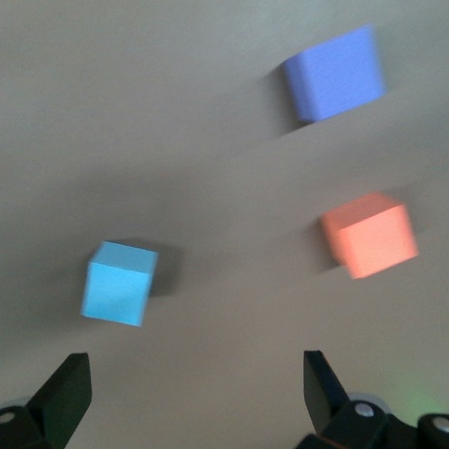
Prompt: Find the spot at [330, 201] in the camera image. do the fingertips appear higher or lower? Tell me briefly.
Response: The fingertips are lower in the camera image.

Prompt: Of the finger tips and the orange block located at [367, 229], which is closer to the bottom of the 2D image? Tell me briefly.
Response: The finger tips are nearer the bottom of the 2D image than the orange block located at [367, 229].

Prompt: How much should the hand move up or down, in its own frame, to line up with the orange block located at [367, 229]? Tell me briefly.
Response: About 3.3 centimeters up.

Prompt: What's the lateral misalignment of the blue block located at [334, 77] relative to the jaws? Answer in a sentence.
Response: It's 10.9 centimeters right.

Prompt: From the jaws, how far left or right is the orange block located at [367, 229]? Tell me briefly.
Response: 15.8 centimeters right.

